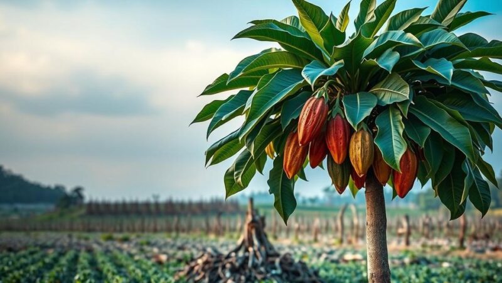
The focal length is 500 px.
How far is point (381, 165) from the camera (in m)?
3.340
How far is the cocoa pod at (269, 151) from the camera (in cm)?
394.5
